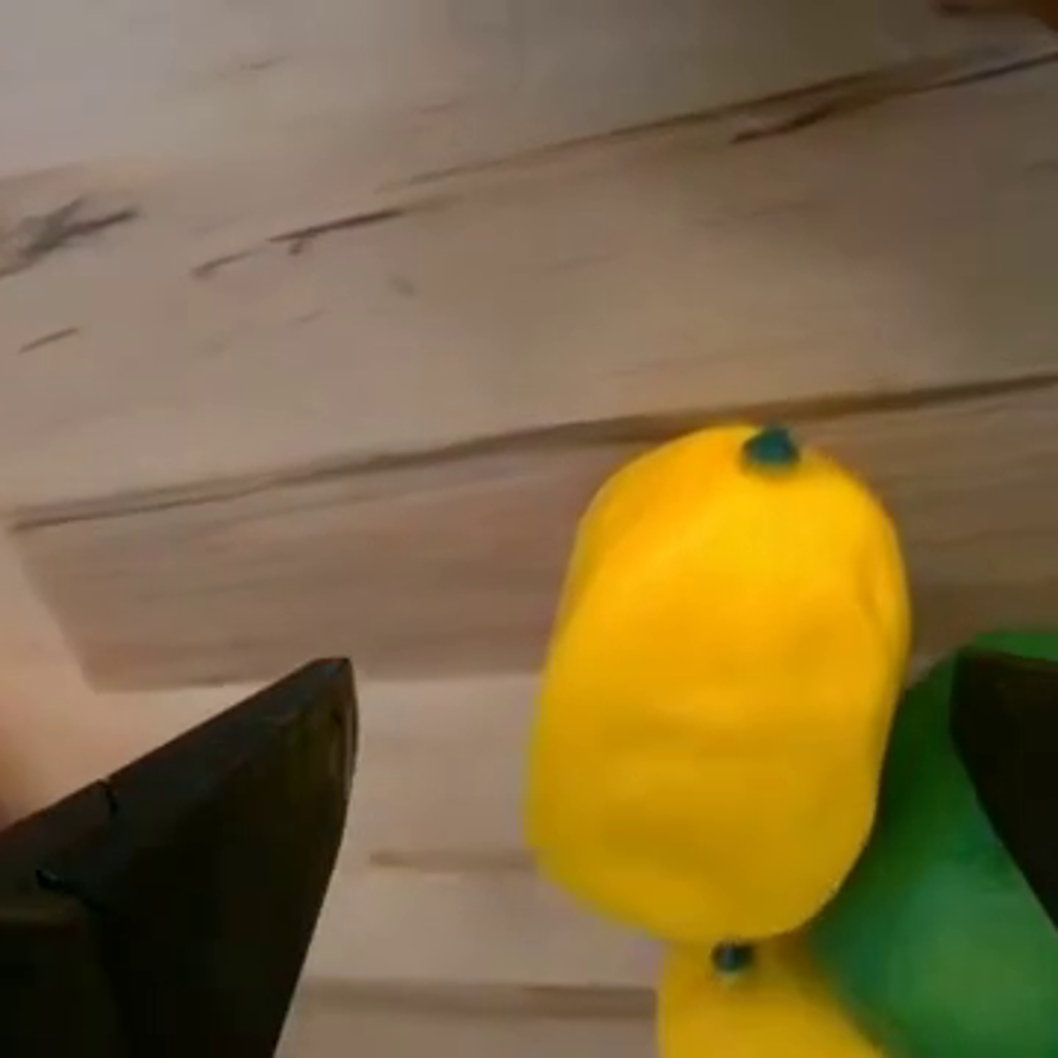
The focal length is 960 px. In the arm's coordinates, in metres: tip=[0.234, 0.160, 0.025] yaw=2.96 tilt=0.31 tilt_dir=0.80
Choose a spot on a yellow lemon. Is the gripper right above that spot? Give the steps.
Yellow lemon: at (733, 636)
Where the gripper would land: (665, 692)
Gap right in the picture ~ 0.006 m
Gap up in the picture ~ 0.012 m
Picture right, in the arm's axes = (cos(yaw), sin(yaw)) = (cos(2.96), sin(2.96)) = (-0.984, 0.181)
Picture up, in the arm's axes = (-sin(yaw), cos(yaw)) = (-0.181, -0.984)
Move = gap right * picture right + gap up * picture up = 0.006 * (-0.984, 0.181) + 0.012 * (-0.181, -0.984) = (-0.008, -0.011) m
Target = tip + move = (0.234, 0.160) + (-0.008, -0.011) = (0.226, 0.149) m
Length of the move = sqrt((-0.008)**2 + (-0.011)**2) = 0.014 m
Lined up (within 0.02 m)? 0.014 < 0.02, so yes
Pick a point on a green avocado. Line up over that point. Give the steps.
Green avocado: at (941, 953)
Where the gripper would land: (665, 692)
Gap right in the picture ~ 0.034 m
Gap up in the picture ~ -0.027 m
Picture right, in the arm's axes = (cos(yaw), sin(yaw)) = (cos(2.96), sin(2.96)) = (-0.984, 0.181)
Picture up, in the arm's axes = (-sin(yaw), cos(yaw)) = (-0.181, -0.984)
Move = gap right * picture right + gap up * picture up = 0.034 * (-0.984, 0.181) + (-0.027) * (-0.181, -0.984) = (-0.029, 0.033) m
Target = tip + move = (0.234, 0.160) + (-0.029, 0.033) = (0.205, 0.193) m
Length of the move = sqrt((-0.029)**2 + 0.033**2) = 0.044 m
Lined up before moving (within 0.02 m)? 0.044 >= 0.02, so no
